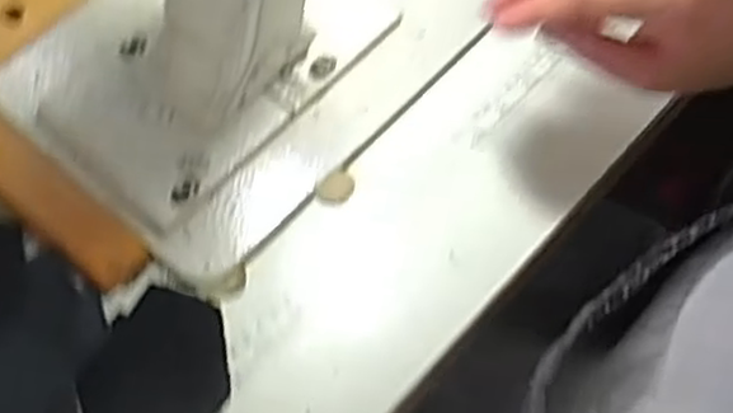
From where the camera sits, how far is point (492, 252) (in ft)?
1.68

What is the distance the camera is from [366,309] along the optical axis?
19.07 inches

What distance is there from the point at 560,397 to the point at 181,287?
20.3cm

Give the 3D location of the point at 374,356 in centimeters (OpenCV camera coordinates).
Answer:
(0.3, 7.6, 47.1)

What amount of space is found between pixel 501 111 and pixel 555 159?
0.04 metres

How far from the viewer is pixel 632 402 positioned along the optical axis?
351mm

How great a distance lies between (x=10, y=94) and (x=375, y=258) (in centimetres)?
21.8

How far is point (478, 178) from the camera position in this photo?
53.5 centimetres

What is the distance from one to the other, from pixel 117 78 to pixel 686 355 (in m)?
0.33

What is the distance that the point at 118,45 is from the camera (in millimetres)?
525

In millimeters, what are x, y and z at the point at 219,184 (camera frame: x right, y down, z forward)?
(-79, -11, 500)

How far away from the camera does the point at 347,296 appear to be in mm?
486

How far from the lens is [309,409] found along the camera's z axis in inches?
17.75

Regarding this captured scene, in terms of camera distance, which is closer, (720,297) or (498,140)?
(720,297)

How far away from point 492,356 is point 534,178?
108 mm

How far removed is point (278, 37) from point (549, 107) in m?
0.16

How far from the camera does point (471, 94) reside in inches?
22.01

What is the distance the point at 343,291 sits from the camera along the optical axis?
0.49m

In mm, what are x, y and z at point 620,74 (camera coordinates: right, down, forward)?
(118, -61, 469)
